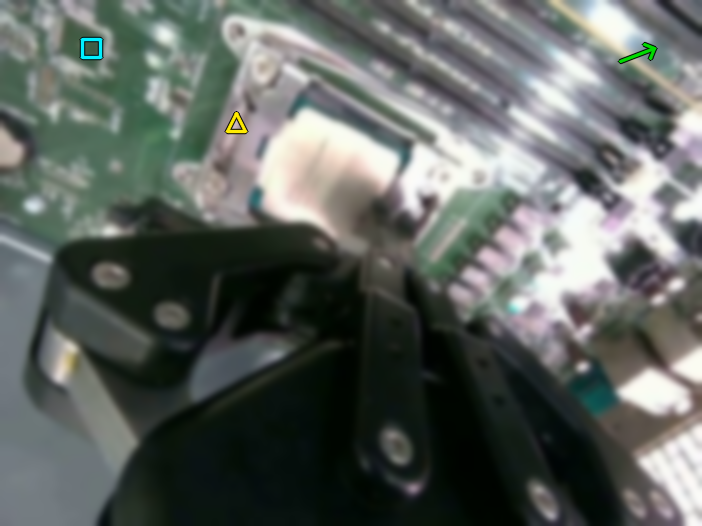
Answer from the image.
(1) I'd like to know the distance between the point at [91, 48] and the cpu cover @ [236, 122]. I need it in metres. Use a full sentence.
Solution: Measured point to point, the point at [91, 48] and the cpu cover @ [236, 122] are 0.054 m apart.
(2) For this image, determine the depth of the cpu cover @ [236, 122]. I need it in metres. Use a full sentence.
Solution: The camera is separated from the cpu cover @ [236, 122] by 0.147 m.
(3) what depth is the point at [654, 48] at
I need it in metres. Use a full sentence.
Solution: The point at [654, 48] lies at roughly 0.128 m from the camera.
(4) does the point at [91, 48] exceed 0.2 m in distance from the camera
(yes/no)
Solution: no
